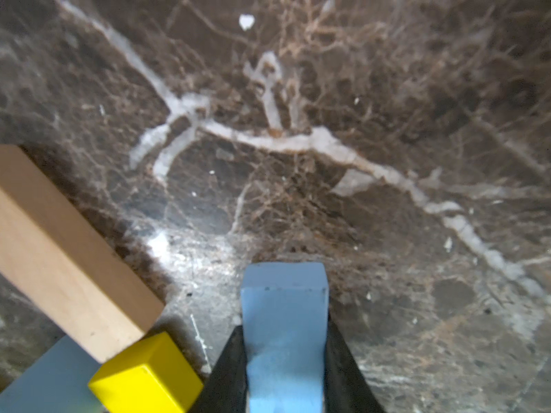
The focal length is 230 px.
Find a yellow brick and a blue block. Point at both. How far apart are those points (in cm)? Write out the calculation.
Yellow brick: at (147, 380), depth ≈ 8.8 cm
Blue block: at (283, 290), depth ≈ 7.5 cm
Gap across the image ≈ 6.4 cm
Depth gap = 8.8 − 7.5 = 1.3 cm
Distance = √(gap across the image² + depth gap²) = √(6.4² + 1.3²) = 6.5 cm
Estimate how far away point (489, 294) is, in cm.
8.9
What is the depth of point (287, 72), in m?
0.070
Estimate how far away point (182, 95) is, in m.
0.073
